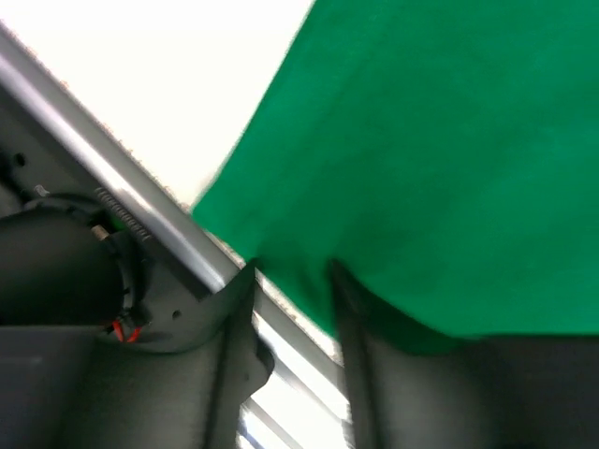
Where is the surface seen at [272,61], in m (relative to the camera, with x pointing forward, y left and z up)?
(0.133, 0.010, 0.060)

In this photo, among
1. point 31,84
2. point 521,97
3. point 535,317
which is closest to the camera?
point 521,97

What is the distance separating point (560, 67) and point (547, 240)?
0.053m

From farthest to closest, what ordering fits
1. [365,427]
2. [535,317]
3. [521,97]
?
1. [535,317]
2. [521,97]
3. [365,427]

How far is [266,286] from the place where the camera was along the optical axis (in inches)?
6.33

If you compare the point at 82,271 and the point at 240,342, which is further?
the point at 82,271

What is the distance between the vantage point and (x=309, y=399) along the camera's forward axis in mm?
171

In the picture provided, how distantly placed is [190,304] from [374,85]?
118 millimetres

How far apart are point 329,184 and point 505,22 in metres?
0.073

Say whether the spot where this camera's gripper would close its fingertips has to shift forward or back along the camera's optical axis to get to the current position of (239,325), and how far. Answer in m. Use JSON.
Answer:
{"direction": "back", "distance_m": 0.037}

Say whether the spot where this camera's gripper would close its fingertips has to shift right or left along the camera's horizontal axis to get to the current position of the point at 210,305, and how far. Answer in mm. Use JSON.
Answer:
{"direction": "left", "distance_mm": 21}

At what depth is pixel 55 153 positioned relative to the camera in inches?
6.46

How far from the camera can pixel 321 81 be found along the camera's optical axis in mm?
126

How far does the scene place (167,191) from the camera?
0.161 meters

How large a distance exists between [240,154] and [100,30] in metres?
0.078

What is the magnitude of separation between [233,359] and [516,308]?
10.2 centimetres

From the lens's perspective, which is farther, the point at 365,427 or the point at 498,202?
the point at 498,202

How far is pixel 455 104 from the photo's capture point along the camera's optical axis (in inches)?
4.65

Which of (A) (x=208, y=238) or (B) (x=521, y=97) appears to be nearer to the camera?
(B) (x=521, y=97)

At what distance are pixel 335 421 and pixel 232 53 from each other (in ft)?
0.540

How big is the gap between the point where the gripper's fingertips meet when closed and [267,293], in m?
0.020

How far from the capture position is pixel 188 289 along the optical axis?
0.540 ft

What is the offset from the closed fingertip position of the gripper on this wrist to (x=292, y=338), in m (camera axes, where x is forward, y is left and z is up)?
(0.015, 0.000, -0.032)

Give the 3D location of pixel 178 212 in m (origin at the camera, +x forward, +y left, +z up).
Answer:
(0.162, 0.054, 0.006)

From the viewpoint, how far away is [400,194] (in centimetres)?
13.1

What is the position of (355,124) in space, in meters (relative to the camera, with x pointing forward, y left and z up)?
(0.128, -0.019, 0.035)

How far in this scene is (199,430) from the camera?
7.1cm
